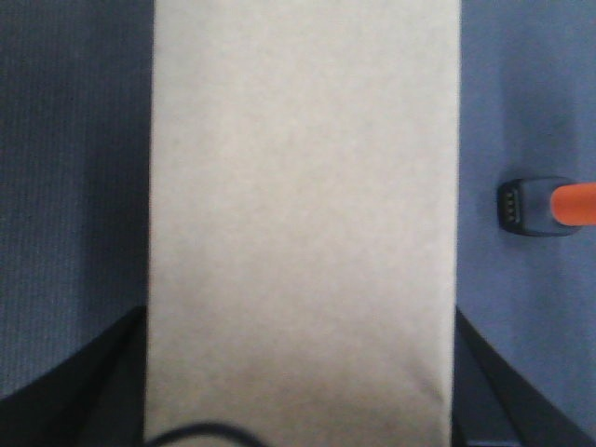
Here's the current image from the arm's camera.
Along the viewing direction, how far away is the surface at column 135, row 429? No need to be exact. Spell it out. three inches
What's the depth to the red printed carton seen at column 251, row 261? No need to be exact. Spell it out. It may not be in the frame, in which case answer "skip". skip
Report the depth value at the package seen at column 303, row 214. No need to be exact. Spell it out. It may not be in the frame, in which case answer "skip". three inches
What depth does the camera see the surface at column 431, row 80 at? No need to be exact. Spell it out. three inches
